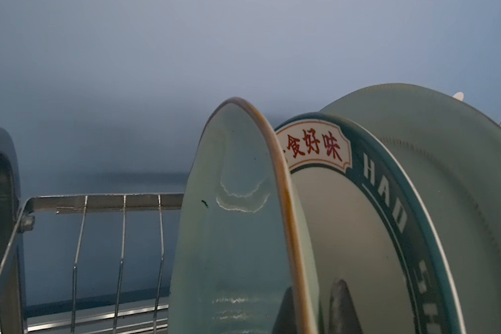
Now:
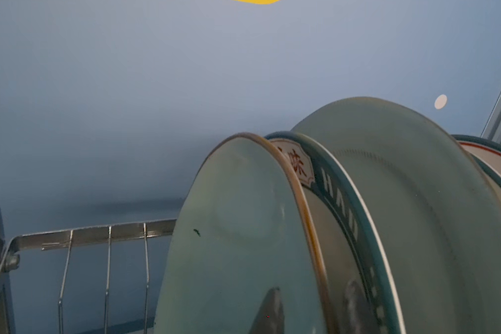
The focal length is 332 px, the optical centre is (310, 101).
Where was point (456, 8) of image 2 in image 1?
[483, 4]
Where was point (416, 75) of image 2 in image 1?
[436, 70]
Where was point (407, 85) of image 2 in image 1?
[426, 80]
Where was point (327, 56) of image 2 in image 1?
[351, 42]
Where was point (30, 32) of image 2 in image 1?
out of view
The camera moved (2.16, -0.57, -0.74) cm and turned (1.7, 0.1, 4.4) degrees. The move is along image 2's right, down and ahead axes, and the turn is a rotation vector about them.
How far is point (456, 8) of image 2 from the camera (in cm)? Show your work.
Same point in image 1: (483, 4)
Lens distortion: small, but non-square pixels can throw off triangulation
Estimated depth ~ 45.8 cm
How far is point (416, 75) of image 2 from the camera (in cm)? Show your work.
Same point in image 1: (436, 70)
Lens distortion: small
Corrected for the turn = (436, 70) rotated by (-1.7, -0.1, -4.4) degrees = (433, 70)
Shift in x = 433 - 416 = 17 px
Pixels from centre = 433 - 310 = 123 px
Depth = (focal length * move right - pixels from centre * move ahead) / shift = (332 * 2.16 - 123 * (-0.74)) / 17 = (717.12 - (-91.02)) / 17 = 808.14 / 17 = 47.5 cm
